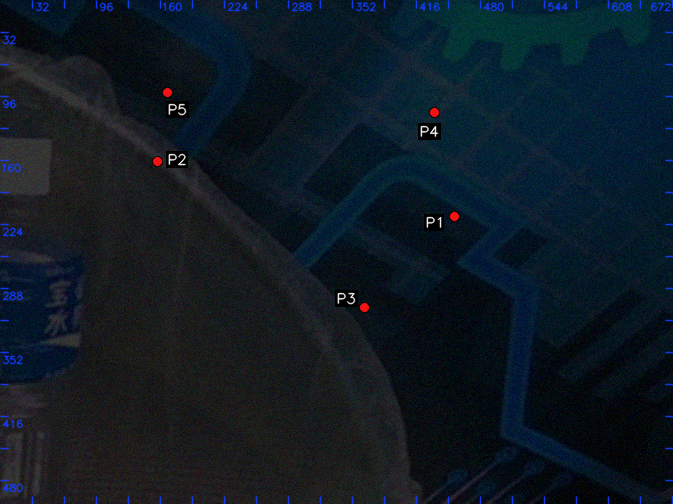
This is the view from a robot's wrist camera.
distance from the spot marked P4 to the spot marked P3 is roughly 5.9 in
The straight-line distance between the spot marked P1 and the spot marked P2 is 11.7 in.
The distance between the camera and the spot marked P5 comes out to 20.7 in.
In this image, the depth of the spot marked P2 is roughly 14.8 in.
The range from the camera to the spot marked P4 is 22.9 in.
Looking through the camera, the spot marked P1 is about 25.1 in away.
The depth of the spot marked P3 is 26.2 in.
